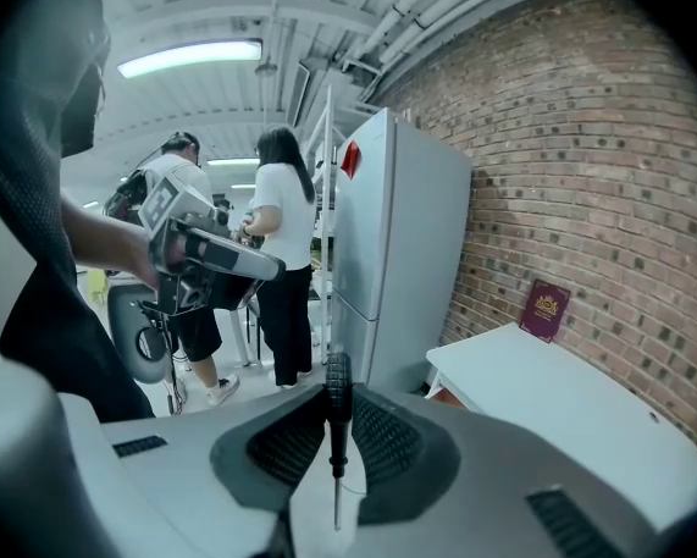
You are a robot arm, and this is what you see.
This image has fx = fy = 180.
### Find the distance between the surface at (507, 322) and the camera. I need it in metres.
0.703 metres

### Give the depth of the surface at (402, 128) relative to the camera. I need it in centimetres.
60.0 centimetres

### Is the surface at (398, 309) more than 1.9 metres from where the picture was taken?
no

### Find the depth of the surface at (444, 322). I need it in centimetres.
105.9 centimetres

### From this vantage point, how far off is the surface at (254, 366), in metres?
1.145 metres

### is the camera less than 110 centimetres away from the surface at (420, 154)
yes

